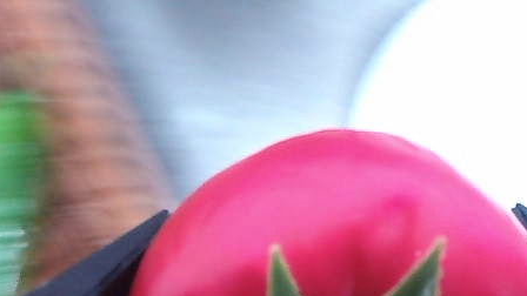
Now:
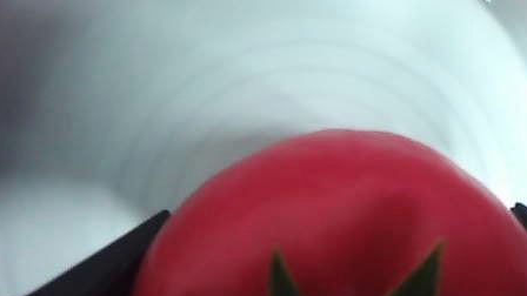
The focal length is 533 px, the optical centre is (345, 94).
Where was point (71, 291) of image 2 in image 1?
on the gripper
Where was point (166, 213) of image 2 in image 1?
on the gripper
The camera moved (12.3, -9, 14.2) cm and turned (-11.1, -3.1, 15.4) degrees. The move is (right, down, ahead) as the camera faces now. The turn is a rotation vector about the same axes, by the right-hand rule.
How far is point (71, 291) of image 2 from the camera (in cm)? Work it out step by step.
Same point in image 1: it moves with the camera, so can't triangulate
Depth ~ 8.6 cm
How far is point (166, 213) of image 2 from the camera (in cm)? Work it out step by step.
Same point in image 1: it moves with the camera, so can't triangulate
Depth ~ 12.3 cm
